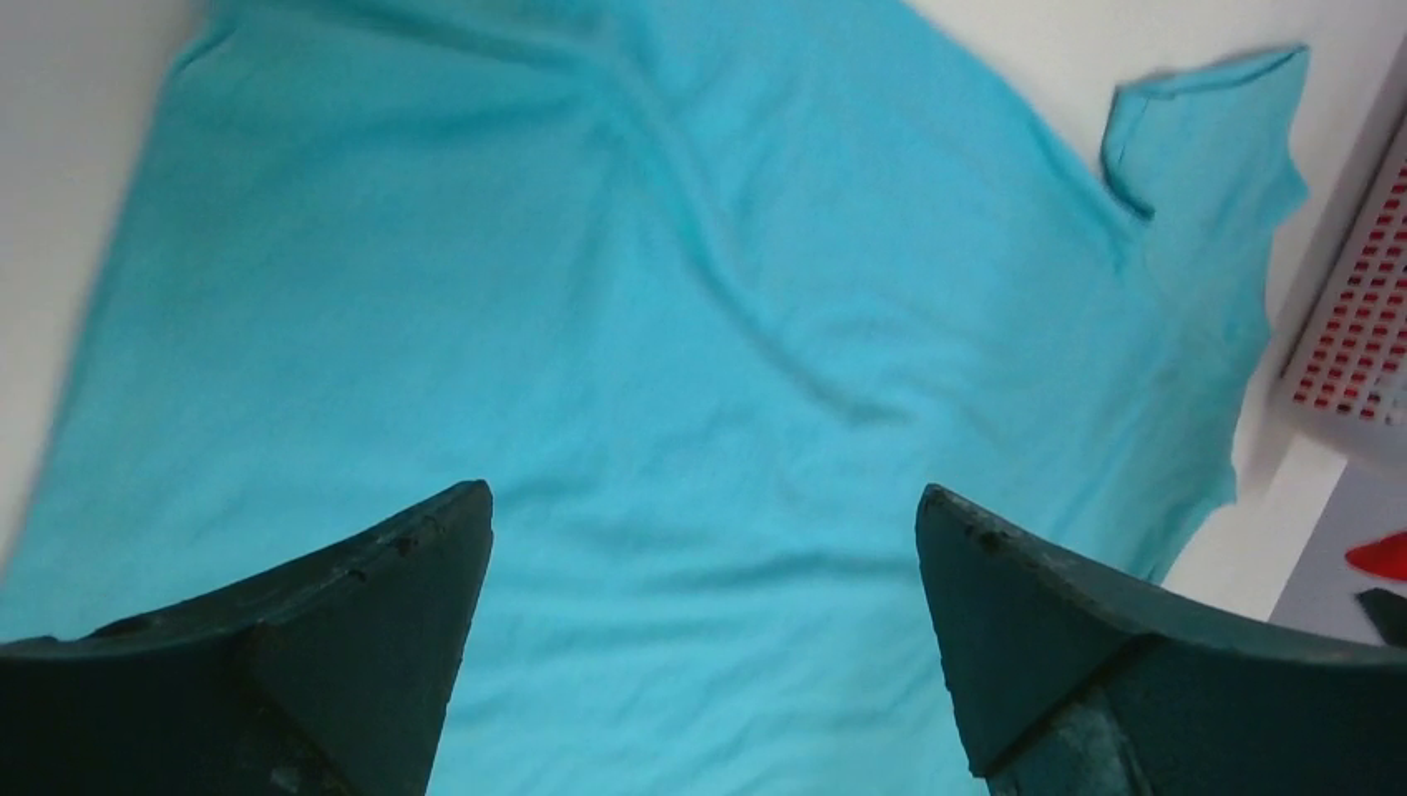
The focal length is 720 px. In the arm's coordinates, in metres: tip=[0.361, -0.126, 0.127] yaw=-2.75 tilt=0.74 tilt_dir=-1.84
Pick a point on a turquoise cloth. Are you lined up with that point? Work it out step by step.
Turquoise cloth: pixel (676, 264)
Where the gripper would land if lowered straight down: (537, 371)
Offset right in the image ≈ 0.053 m
Offset up in the image ≈ 0.034 m
Image right, in the arm's axes = (cos(yaw), sin(yaw)) = (cos(-2.75), sin(-2.75)) = (-0.924, -0.382)
Image up, in the arm's axes = (-sin(yaw), cos(yaw)) = (0.382, -0.924)
Move = offset right × image right + offset up × image up = 0.053 × (-0.924, -0.382) + 0.034 × (0.382, -0.924) = (-0.036, -0.052) m
Target = tip + move = (0.361, -0.126) + (-0.036, -0.052) = (0.325, -0.178) m
Distance to move = √((-0.036)² + (-0.052)²) = 0.063 m
Lined up (within 0.02 m)? 0.063 ≥ 0.02, so no
